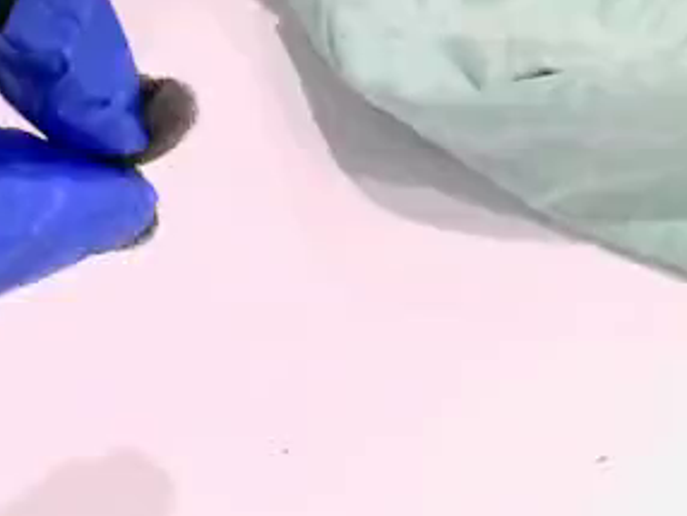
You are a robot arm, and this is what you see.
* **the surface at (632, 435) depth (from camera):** 19.9 centimetres.
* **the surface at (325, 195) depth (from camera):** 22.7 centimetres.
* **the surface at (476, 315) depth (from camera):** 21.2 centimetres.
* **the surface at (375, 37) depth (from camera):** 21.8 centimetres.
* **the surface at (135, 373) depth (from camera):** 20.9 centimetres.
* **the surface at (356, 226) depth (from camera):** 22.3 centimetres.
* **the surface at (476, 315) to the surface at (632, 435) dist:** 3.7 centimetres.
